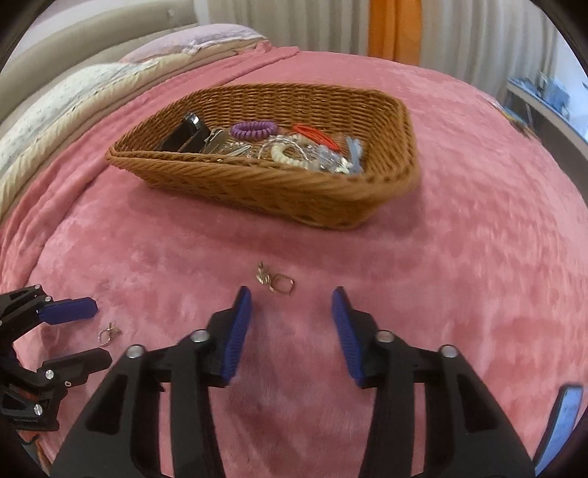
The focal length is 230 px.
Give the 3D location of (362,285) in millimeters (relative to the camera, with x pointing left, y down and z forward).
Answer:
(-42, 28, 131)

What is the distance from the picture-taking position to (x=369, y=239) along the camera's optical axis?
0.497ft

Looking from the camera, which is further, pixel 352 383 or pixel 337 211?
pixel 337 211

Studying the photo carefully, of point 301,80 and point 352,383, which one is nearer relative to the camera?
point 352,383

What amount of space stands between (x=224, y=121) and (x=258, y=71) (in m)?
0.45

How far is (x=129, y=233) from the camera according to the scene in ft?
0.56

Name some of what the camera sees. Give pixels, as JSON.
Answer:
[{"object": "basket", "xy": [276, 191]}]

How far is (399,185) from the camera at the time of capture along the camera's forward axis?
10.0 cm

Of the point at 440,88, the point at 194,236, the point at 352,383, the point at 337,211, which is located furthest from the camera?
the point at 440,88

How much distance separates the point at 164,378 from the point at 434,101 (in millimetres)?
606

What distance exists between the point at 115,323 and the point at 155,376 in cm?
9.7

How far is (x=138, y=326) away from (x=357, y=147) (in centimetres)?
22.5

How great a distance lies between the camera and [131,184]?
221 millimetres

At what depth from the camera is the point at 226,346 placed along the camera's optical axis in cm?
7.5

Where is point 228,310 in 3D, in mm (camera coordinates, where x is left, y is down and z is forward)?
(30, 32, 97)

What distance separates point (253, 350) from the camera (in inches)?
4.38

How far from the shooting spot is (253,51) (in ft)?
2.68

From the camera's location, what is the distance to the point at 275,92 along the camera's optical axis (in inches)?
9.27
